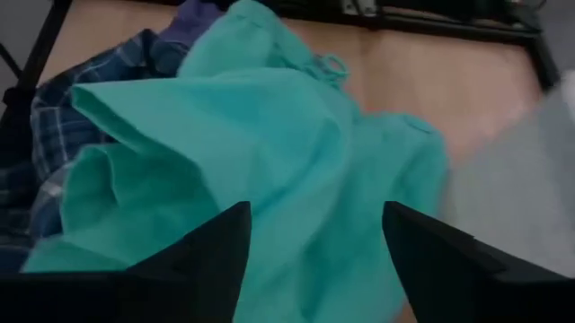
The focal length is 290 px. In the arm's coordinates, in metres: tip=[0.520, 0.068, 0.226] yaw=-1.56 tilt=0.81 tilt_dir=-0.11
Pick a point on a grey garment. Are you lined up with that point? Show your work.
Grey garment: at (509, 196)
Spot straight below the gripper: (273, 270)
Error right in the picture ~ 0.164 m
Error up in the picture ~ 0.039 m
Picture right, in the arm's axes = (cos(yaw), sin(yaw)) = (cos(-1.56), sin(-1.56)) = (0.011, -1.000)
Picture up, in the arm's axes = (-sin(yaw), cos(yaw)) = (1.000, 0.011)
Move = error right * picture right + error up * picture up = 0.164 * (0.011, -1.000) + 0.039 * (1.000, 0.011) = (0.041, -0.164) m
Target = tip + move = (0.520, 0.068) + (0.041, -0.164) = (0.561, -0.096) m
Length of the move = sqrt(0.041**2 + (-0.164)**2) = 0.169 m
Lined up (within 0.02 m)? 0.169 >= 0.02, so no
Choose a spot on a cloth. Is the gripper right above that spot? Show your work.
Cloth: at (199, 13)
Spot straight below the gripper: (273, 270)
Error right in the picture ~ -0.116 m
Error up in the picture ~ 0.337 m
Picture right, in the arm's axes = (cos(yaw), sin(yaw)) = (cos(-1.56), sin(-1.56)) = (0.011, -1.000)
Picture up, in the arm's axes = (-sin(yaw), cos(yaw)) = (1.000, 0.011)
Move = error right * picture right + error up * picture up = -0.116 * (0.011, -1.000) + 0.337 * (1.000, 0.011) = (0.336, 0.120) m
Target = tip + move = (0.520, 0.068) + (0.336, 0.120) = (0.856, 0.188) m
Length of the move = sqrt(0.336**2 + 0.120**2) = 0.357 m
Lined up (within 0.02 m)? 0.357 >= 0.02, so no
